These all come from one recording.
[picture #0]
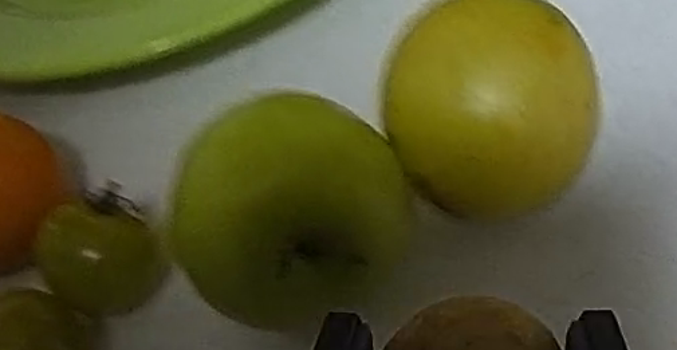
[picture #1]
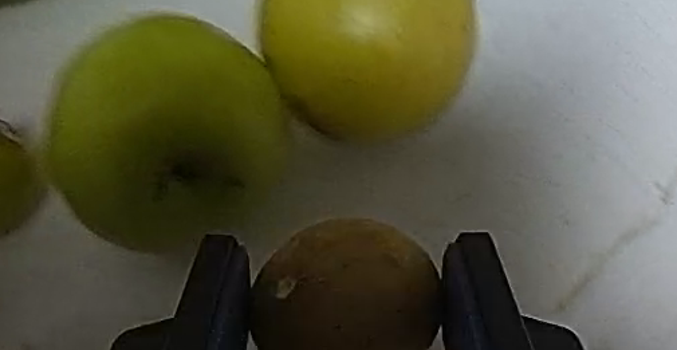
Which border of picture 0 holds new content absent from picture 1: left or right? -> Left
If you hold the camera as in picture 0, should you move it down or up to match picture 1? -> Down
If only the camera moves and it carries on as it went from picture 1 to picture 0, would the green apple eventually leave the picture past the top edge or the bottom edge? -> The bottom edge
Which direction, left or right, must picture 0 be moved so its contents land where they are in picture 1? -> Left
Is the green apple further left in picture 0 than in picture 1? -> No
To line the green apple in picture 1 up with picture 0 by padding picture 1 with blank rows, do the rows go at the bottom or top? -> Top
